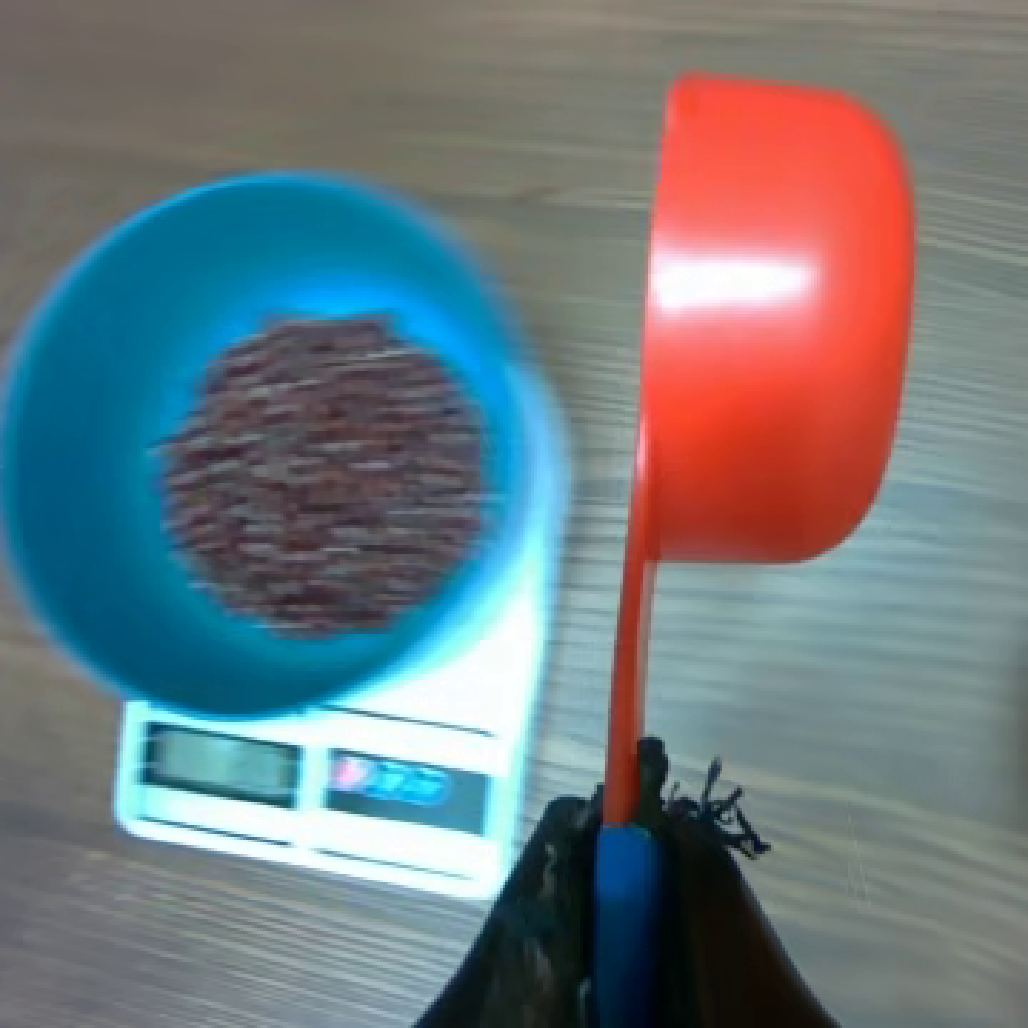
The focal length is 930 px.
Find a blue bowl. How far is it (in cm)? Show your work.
Location: (266, 247)
Edge pixels: (262, 175), (262, 715)
Span in pixels = 715 − 175 = 540 px
True span ≈ 16.6 cm
Distance from the camera = focal length × true span / span in pixels = 930 × 16.6 / 540 = 28.6 cm
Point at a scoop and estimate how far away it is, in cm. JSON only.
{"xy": [786, 209], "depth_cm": 9.5}
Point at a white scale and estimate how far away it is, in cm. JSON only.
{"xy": [366, 786], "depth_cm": 34.3}
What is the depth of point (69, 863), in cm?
36.6
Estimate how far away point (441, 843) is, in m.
0.340
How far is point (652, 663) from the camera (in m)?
0.359
